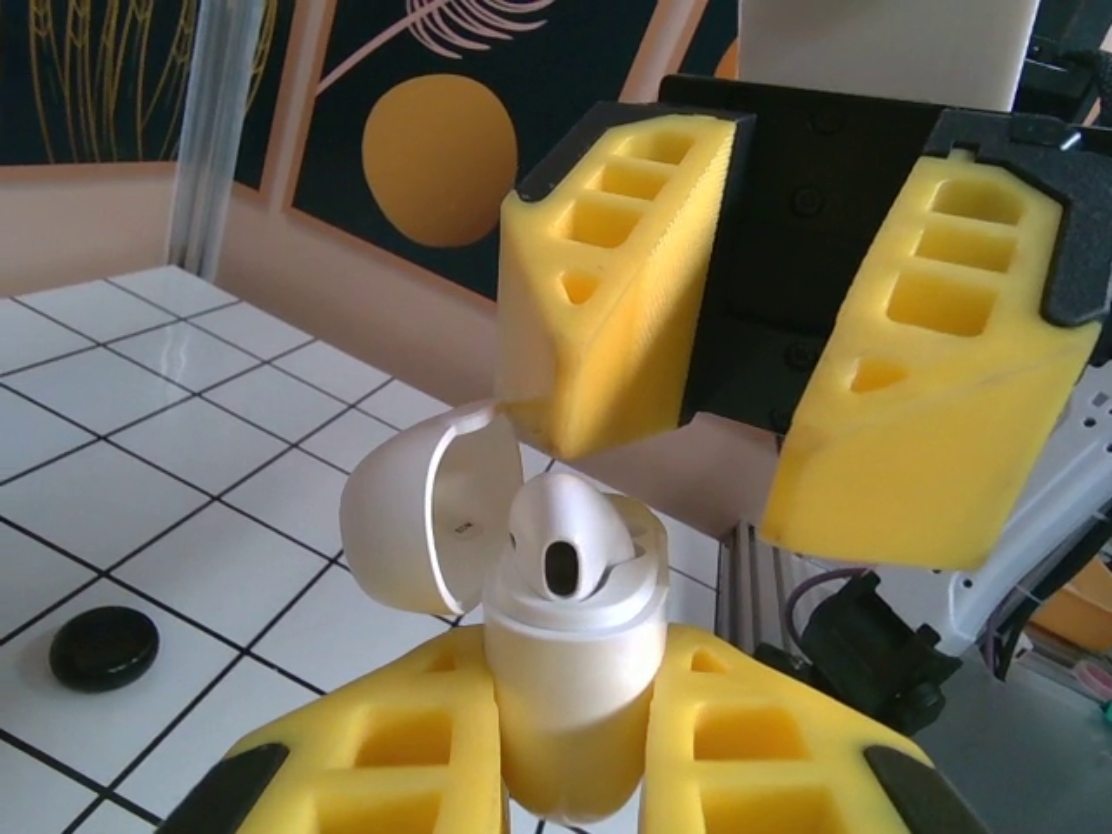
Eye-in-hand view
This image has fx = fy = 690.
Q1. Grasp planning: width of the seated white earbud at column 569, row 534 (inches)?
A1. 0.5 inches, roughly.

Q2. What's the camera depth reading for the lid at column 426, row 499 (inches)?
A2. Looks like 2.8 inches.

